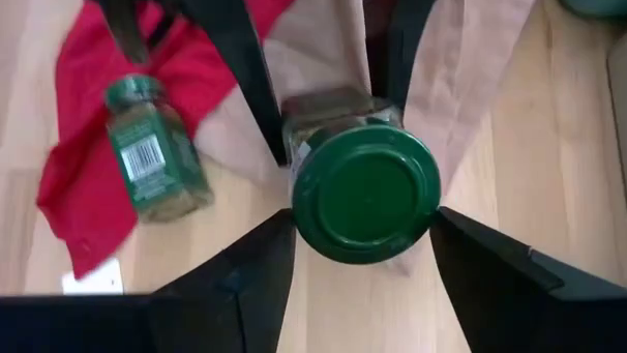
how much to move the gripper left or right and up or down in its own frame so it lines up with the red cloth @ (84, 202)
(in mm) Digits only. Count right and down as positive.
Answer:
[-212, 67]
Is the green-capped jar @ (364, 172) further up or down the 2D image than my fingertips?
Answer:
up
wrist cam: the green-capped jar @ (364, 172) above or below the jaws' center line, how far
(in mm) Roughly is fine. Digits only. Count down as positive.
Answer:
-22
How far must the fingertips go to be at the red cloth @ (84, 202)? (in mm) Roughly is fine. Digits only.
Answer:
267
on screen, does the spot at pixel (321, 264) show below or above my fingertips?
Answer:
below
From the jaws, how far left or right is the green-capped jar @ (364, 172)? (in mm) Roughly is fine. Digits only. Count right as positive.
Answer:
-2
